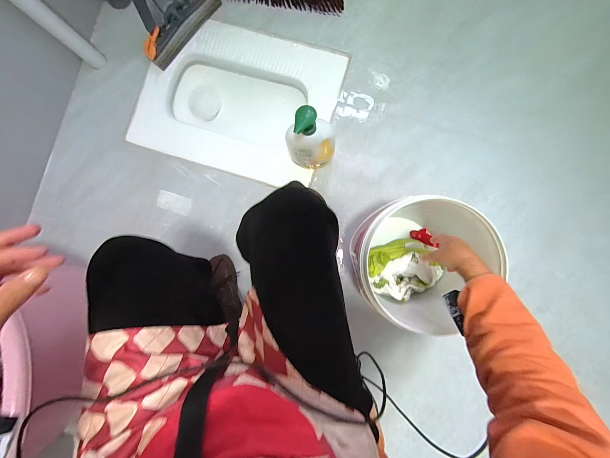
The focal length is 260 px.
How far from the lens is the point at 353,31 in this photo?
808 millimetres

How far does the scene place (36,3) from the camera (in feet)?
2.04

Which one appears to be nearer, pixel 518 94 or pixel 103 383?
pixel 103 383

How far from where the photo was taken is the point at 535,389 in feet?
0.81

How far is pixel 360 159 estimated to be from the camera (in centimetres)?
78.1

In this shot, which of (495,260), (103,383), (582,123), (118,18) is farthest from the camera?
(118,18)

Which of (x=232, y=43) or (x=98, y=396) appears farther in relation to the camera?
(x=232, y=43)

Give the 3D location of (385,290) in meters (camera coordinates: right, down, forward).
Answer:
(0.210, 0.161, 0.666)

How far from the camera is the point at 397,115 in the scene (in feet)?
2.58

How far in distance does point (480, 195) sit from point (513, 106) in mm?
288

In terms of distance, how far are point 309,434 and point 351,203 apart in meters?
0.58

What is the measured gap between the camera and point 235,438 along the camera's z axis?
29.1 cm

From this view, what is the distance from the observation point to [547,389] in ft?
0.80

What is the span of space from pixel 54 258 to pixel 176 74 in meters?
0.82

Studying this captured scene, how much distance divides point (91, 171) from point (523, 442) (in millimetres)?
1136

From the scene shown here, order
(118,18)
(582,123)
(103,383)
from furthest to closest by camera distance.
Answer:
(118,18)
(582,123)
(103,383)

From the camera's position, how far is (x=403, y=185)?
0.77 meters

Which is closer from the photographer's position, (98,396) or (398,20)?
(98,396)

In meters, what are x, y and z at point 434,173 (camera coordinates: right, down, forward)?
(0.388, -0.165, 0.768)

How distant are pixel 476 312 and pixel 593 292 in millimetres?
725

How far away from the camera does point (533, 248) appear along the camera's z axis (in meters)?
0.75

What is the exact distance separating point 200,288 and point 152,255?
0.14 m

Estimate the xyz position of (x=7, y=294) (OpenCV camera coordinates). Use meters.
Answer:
(-0.243, 0.054, 0.210)
